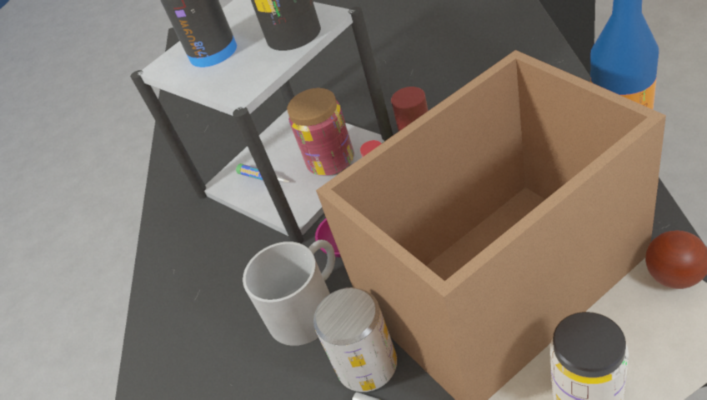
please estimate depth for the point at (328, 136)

38.5 inches.

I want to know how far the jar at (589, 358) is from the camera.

24.8 inches.

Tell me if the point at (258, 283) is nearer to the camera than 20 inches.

No.

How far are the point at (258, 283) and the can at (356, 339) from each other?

7.8 inches.

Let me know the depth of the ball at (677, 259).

29.0 inches.

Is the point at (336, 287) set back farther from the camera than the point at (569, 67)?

No.

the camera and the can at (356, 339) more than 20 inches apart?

Yes.

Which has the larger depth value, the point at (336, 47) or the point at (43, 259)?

The point at (43, 259).

